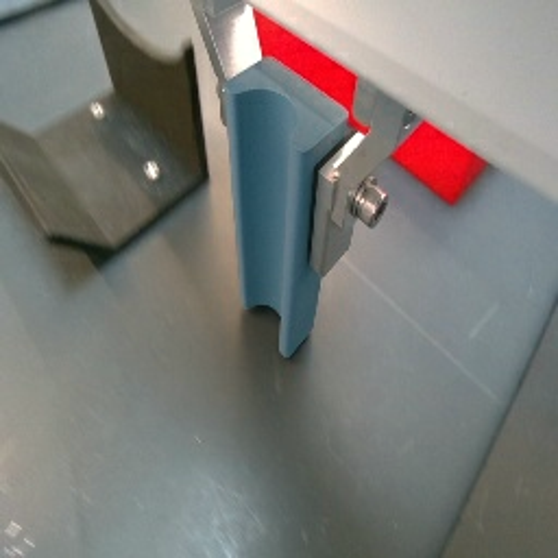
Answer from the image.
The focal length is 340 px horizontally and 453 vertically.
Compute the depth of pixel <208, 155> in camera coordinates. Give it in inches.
10 in from the camera.

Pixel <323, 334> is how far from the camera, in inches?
8 in from the camera.

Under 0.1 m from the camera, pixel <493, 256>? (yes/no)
No

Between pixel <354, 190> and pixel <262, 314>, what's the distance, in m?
Best guess: 0.10 m.

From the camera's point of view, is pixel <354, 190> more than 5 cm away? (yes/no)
Yes

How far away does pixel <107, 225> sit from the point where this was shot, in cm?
The camera is 22 cm from pixel <107, 225>.

